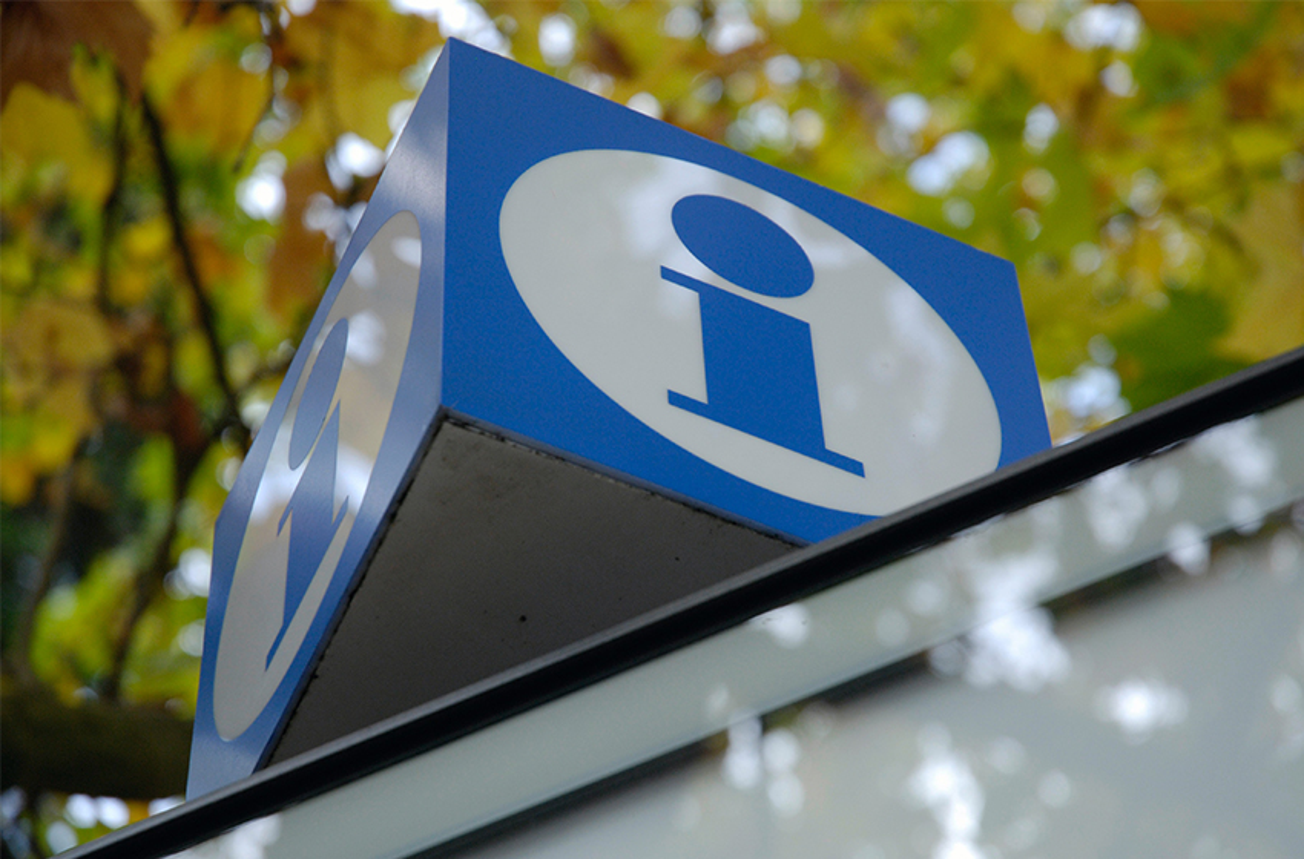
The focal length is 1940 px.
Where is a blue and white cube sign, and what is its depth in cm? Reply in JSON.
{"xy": [602, 355], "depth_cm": 127.6}
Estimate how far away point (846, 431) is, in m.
1.35
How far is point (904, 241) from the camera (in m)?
1.50
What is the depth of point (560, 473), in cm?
122.0
